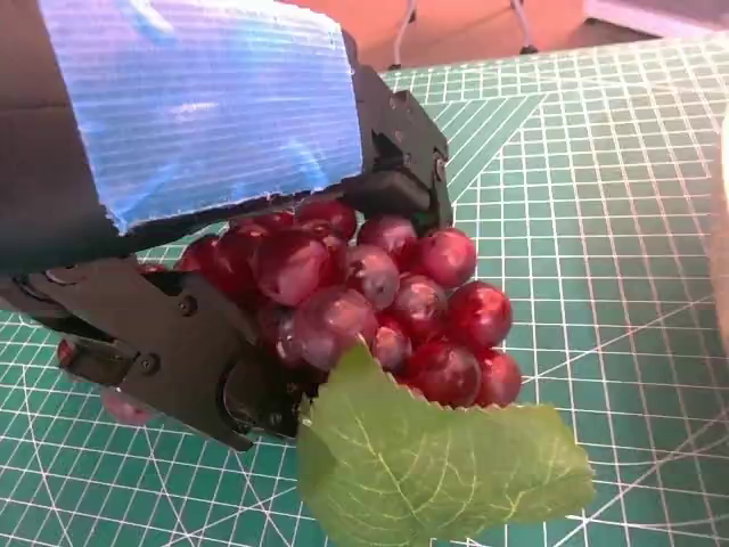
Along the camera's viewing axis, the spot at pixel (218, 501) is 0.132 metres out.
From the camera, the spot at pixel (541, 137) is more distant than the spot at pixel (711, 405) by 0.091 metres.
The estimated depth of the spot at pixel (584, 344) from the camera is 0.140 metres.
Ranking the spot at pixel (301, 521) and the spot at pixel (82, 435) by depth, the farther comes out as the spot at pixel (82, 435).
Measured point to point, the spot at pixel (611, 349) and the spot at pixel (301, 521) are 0.105 metres apart.
